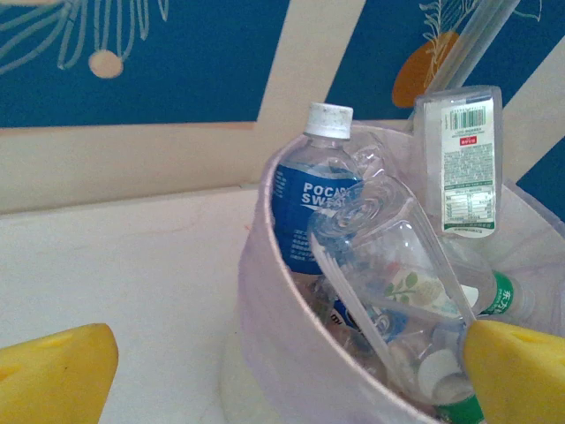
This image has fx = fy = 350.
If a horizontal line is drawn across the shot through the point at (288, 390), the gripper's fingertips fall above it.
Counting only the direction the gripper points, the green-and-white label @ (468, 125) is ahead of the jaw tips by 20.0 cm.
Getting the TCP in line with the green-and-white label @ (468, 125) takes 14.0 cm to the right and 1.6 cm up.
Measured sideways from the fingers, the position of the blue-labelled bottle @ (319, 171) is 2.1 cm to the right.
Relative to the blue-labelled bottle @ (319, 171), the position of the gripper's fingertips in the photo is lower.
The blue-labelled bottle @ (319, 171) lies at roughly 22.6 cm from the camera.
